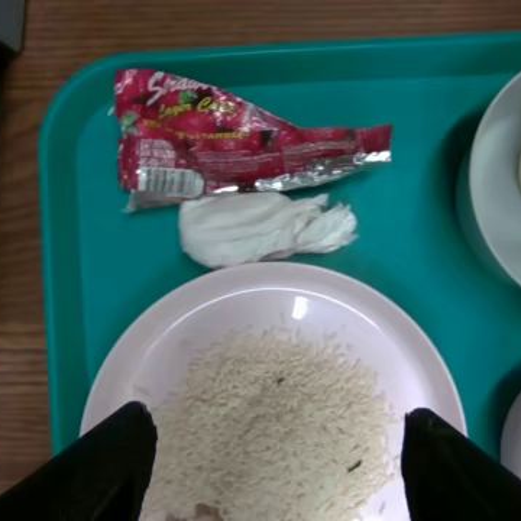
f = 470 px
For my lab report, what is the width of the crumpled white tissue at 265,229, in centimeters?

It measures about 3.2 cm.

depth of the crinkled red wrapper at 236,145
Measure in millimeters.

Approximately 218 mm.

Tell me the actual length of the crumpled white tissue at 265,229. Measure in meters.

About 0.083 m, I think.

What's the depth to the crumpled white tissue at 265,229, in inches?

Looks like 8.7 in.

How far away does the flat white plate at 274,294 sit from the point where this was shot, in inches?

9.1 in or so.

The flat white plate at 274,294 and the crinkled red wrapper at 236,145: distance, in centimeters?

7.3 cm

